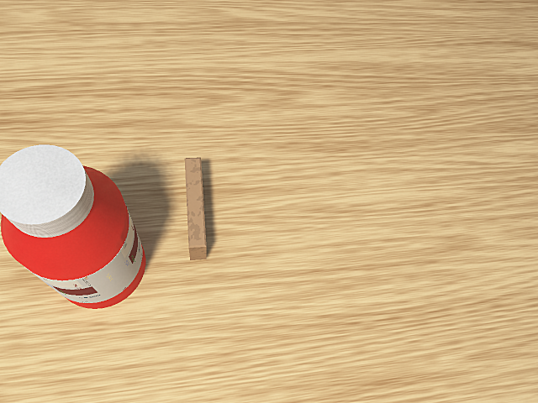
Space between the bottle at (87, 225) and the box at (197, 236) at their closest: 0.024 m
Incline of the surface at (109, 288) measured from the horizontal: 90 degrees
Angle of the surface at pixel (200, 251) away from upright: 0 degrees
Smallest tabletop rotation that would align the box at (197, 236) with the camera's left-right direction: 84 degrees
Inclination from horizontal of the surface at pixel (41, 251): 62 degrees
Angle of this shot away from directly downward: 25 degrees
